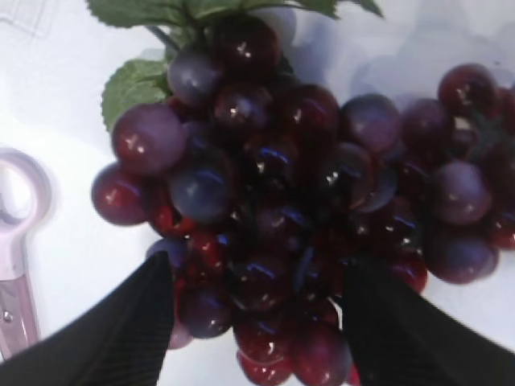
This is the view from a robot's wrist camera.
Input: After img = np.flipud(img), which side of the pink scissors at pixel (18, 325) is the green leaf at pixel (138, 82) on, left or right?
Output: right
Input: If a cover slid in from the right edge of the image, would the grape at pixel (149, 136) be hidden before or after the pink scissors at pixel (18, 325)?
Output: before
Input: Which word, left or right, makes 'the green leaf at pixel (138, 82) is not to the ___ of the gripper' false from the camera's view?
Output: left
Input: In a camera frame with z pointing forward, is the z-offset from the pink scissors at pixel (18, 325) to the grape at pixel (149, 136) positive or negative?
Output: negative
